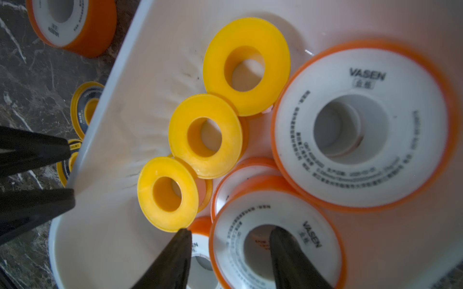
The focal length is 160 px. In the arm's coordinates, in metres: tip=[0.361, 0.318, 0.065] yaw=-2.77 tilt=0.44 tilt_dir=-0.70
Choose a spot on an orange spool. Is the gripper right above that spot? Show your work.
Orange spool: pixel (250, 218)
Spot straight below the gripper: (231, 235)
Error right in the picture ≈ 0.011 m
Error up in the picture ≈ 0.011 m
Picture right, in the arm's axes = (cos(yaw), sin(yaw)) = (cos(-2.77), sin(-2.77)) = (-0.932, -0.363)
Picture up, in the arm's axes = (-sin(yaw), cos(yaw)) = (0.363, -0.932)
Move = error right · picture right + error up · picture up = 0.011 · (-0.932, -0.363) + 0.011 · (0.363, -0.932) = (-0.006, -0.014) m
Goal = tip + move = (0.361, 0.318) + (-0.006, -0.014) = (0.355, 0.304) m
Distance to move = √((-0.006)² + (-0.014)²) = 0.015 m
Lined up (within 0.02 m)? 0.015 < 0.02, so yes
